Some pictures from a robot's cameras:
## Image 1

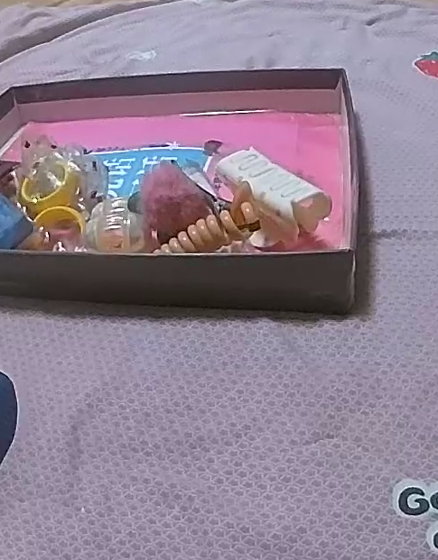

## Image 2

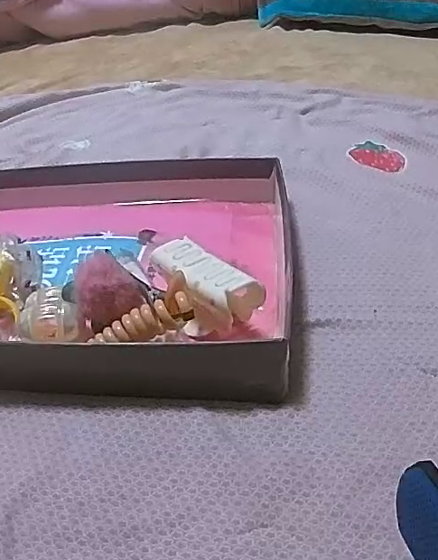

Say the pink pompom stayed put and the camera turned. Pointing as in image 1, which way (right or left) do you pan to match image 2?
right
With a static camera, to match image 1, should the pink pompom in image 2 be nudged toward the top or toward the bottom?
toward the top
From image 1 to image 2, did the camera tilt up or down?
up
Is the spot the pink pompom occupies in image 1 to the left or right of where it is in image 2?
right
